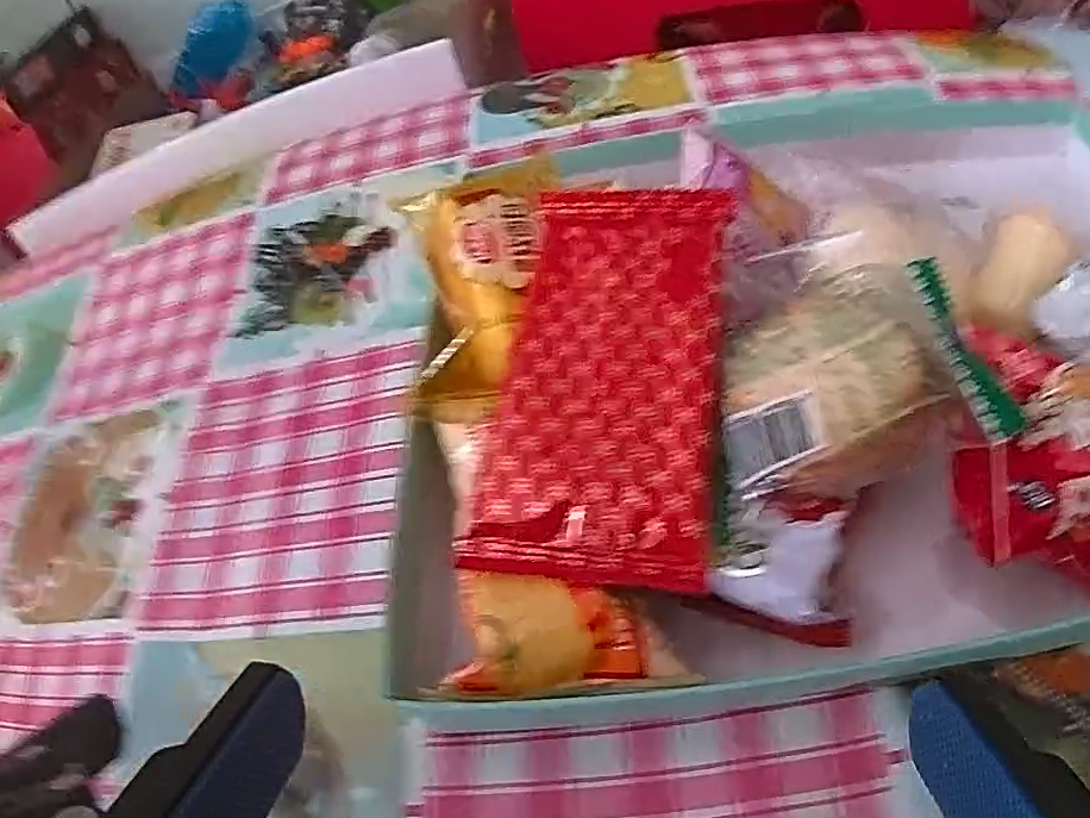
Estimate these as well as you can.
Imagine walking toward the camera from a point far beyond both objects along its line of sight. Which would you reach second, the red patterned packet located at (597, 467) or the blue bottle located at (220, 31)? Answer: The red patterned packet
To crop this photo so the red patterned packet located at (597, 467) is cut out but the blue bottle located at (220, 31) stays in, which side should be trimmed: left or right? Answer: Right
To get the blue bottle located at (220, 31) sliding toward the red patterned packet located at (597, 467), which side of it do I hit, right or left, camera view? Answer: Left
